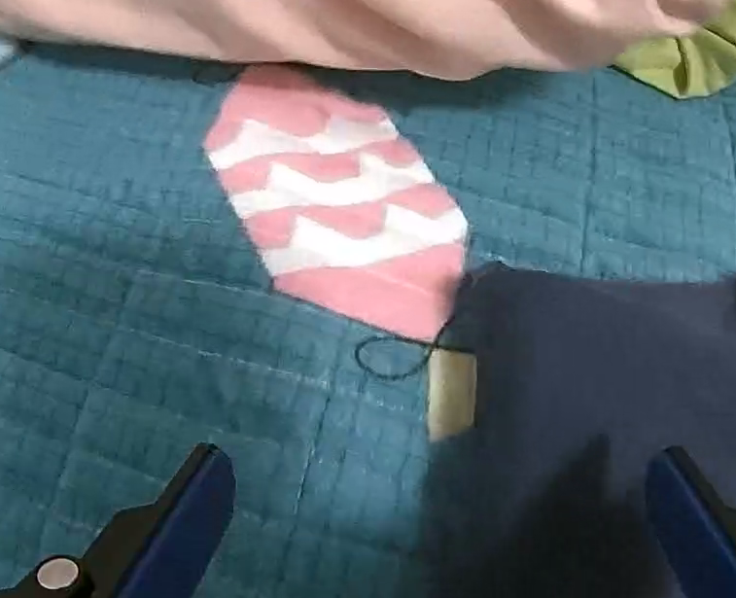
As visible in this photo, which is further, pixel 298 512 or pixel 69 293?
pixel 69 293

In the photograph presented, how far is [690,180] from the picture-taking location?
18.7 centimetres

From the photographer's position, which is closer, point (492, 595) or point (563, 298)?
point (492, 595)

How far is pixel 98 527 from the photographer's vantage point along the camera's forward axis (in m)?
0.13

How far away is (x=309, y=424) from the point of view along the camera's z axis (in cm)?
14.6

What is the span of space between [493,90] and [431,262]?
74 mm

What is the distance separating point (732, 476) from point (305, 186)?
0.492ft

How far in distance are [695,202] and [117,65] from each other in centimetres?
21.6

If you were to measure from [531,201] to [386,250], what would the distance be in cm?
5.0

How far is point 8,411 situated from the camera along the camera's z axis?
14.1cm

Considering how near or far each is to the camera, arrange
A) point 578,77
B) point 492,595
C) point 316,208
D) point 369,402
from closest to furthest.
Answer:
point 492,595
point 369,402
point 316,208
point 578,77

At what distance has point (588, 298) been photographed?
151 mm

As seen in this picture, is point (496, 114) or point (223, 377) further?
point (496, 114)

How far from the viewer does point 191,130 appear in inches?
7.12

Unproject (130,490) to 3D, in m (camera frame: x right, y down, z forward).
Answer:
(-0.061, 0.048, 0.136)

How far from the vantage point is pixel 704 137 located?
0.649 ft

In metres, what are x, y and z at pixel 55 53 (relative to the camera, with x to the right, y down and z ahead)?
(-0.126, -0.095, 0.195)

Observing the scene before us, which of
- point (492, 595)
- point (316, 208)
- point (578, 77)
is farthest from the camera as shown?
point (578, 77)

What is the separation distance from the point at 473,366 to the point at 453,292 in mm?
22

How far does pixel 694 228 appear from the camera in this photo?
17.8 centimetres

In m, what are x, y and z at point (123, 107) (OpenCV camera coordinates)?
(-0.086, -0.065, 0.185)

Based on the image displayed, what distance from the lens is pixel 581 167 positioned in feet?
0.61

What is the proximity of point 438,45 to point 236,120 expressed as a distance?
0.07 m
